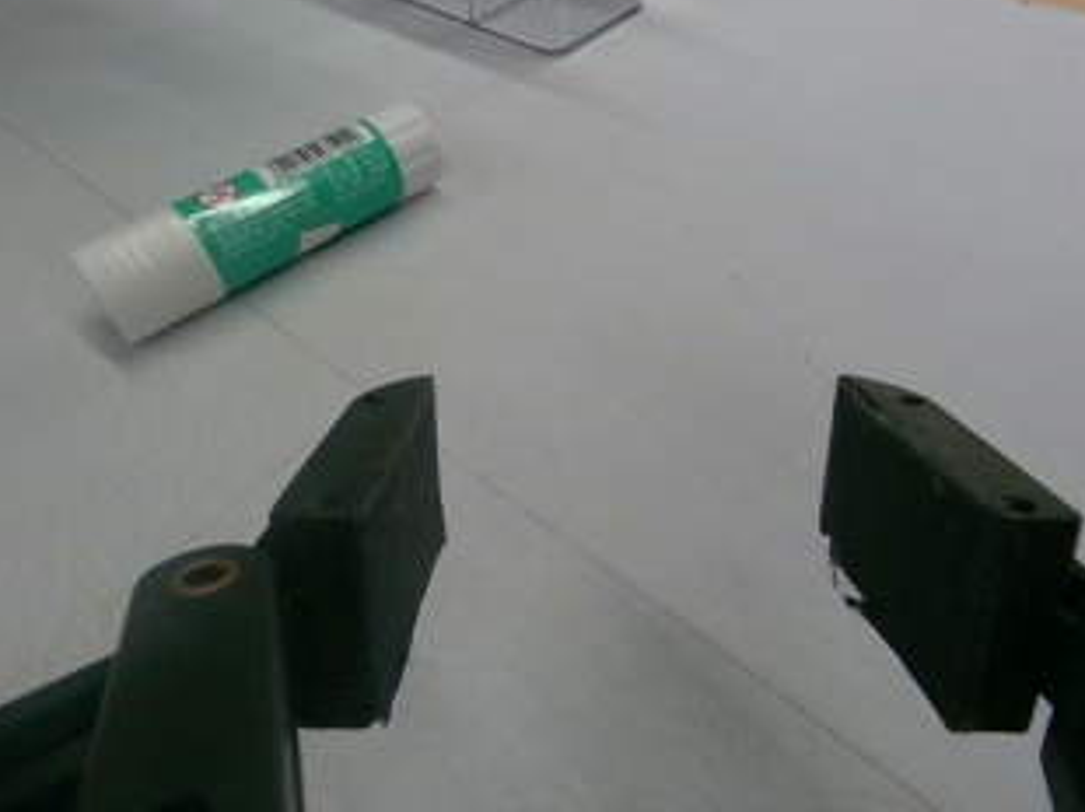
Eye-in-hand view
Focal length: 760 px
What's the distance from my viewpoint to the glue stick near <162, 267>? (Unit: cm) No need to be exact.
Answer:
18 centimetres
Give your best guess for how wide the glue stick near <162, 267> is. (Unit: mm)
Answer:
24 millimetres
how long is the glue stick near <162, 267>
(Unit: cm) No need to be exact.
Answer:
9 centimetres
